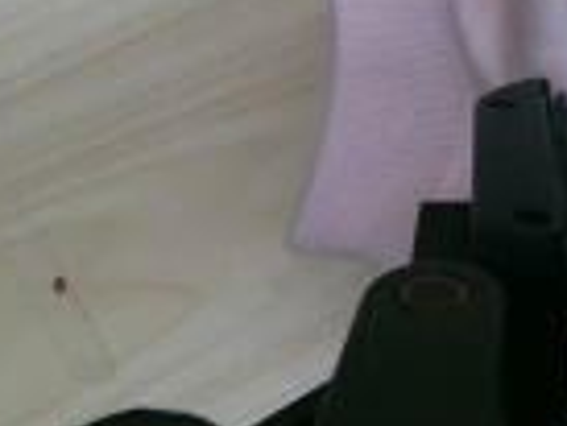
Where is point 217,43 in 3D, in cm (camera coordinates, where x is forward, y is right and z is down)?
(19.1, -1.3, -3.5)

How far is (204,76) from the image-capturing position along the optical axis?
19.3 centimetres

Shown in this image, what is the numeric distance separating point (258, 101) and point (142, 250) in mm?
40

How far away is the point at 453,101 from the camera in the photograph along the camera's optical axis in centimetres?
14.0

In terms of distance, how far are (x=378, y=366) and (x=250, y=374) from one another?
14.1cm

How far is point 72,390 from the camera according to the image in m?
0.21

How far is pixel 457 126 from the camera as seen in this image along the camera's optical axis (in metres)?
0.14

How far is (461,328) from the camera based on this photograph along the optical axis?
2.72 inches

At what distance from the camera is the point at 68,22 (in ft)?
0.64

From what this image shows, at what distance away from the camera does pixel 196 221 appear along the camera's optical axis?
20.0cm

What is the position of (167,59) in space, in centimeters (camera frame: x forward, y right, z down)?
(19.4, -2.3, -3.2)

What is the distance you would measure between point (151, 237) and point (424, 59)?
86 mm

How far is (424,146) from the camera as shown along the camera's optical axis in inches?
5.74

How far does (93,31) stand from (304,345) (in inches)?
3.12

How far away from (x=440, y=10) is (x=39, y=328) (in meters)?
0.12

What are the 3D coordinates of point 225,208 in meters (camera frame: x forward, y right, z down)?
(0.198, -0.011, -0.001)

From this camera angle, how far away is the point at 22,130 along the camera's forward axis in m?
0.20
